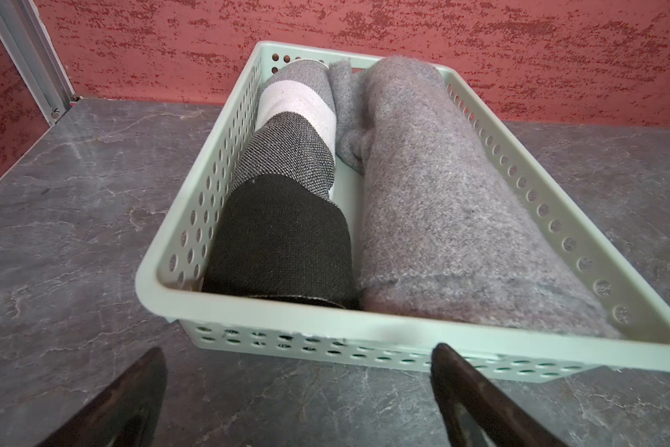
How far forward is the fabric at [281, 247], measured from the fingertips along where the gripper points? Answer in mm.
63 millimeters.
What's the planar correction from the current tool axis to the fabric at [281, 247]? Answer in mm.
Left: 10 millimeters and up: 1 millimeter.
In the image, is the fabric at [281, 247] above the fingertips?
Yes.
